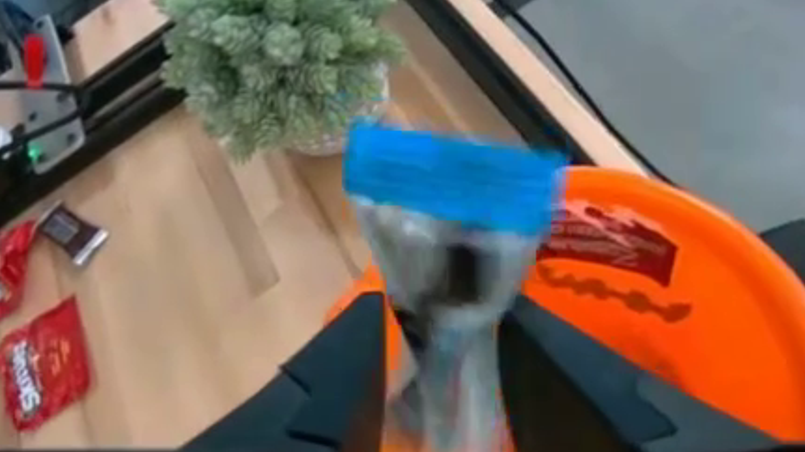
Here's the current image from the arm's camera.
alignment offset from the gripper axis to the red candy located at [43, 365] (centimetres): 26.6 left / 19.2 down
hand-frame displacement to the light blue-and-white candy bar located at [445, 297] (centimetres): 0.3 left / 1.0 up / 0.8 back
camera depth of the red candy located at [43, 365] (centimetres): 43.3
